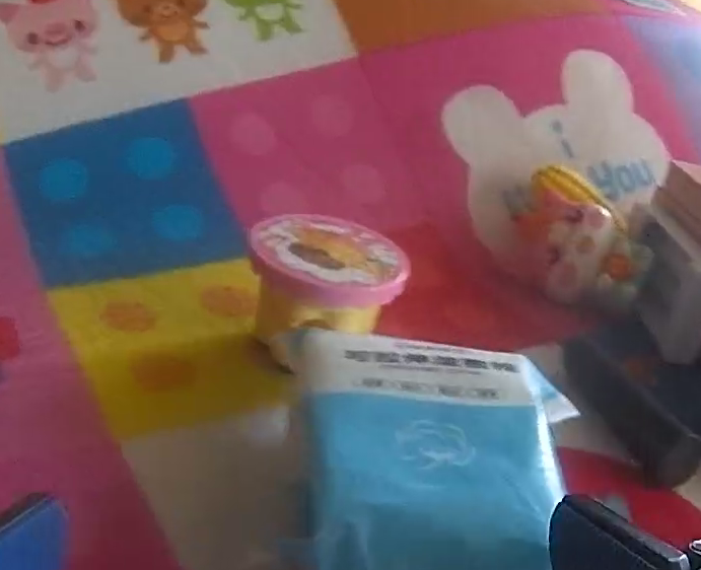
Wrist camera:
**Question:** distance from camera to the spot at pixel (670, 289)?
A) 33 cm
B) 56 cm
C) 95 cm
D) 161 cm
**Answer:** A

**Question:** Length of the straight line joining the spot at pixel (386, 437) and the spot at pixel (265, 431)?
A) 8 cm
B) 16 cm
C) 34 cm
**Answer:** A

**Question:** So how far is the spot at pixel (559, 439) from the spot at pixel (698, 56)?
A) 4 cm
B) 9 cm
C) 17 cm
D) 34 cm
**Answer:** D

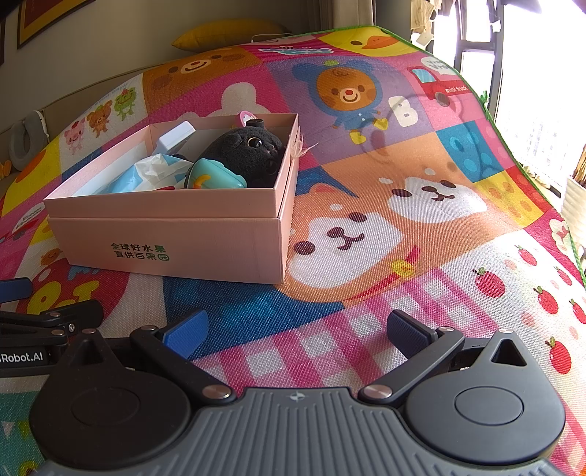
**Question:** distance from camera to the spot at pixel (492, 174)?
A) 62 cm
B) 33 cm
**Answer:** B

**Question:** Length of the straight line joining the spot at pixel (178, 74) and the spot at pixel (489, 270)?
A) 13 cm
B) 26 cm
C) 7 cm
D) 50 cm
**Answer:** D

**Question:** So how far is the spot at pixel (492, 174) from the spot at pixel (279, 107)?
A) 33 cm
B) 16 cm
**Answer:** A

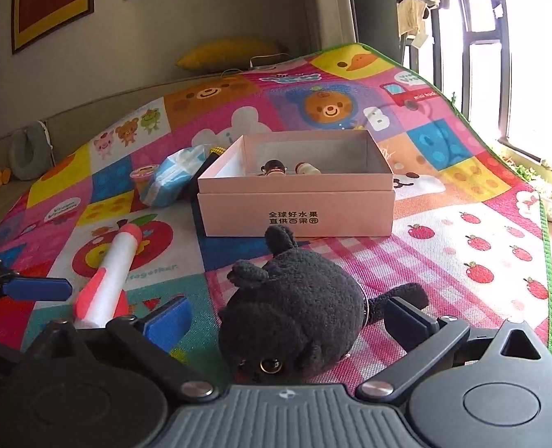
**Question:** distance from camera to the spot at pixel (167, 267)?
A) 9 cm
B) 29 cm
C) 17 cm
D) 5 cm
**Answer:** B

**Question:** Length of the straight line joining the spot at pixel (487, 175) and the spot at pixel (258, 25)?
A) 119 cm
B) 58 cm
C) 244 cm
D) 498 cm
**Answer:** A

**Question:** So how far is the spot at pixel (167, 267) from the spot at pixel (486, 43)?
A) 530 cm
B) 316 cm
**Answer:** B

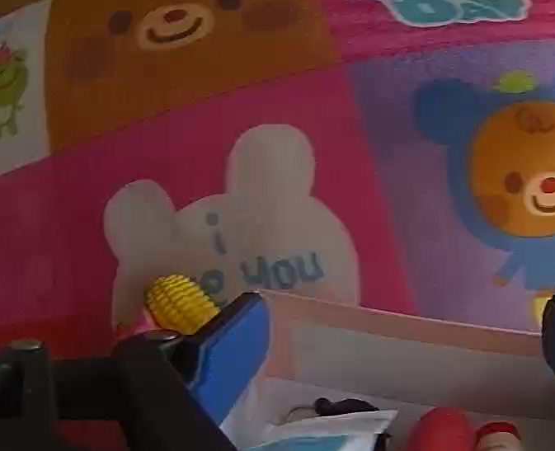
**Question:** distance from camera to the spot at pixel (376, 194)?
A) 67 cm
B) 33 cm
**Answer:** B

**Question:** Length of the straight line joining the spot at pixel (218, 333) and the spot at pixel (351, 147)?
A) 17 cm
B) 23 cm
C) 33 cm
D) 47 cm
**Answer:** B

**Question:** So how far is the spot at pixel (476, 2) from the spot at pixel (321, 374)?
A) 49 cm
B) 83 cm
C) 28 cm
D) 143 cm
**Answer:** C

